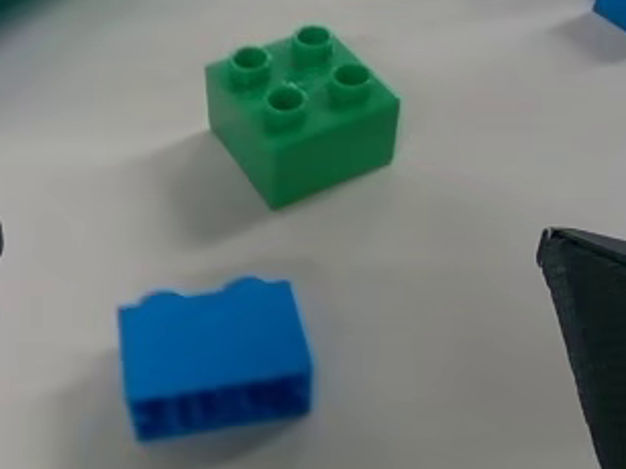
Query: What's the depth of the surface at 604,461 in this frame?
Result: The depth is 95 millimeters.
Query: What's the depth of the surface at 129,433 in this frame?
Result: The depth is 135 millimeters.
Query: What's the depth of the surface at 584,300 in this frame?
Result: The depth is 97 millimeters.
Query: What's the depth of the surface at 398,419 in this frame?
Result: The depth is 137 millimeters.
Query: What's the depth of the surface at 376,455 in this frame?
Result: The depth is 132 millimeters.
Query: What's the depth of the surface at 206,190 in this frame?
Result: The depth is 178 millimeters.
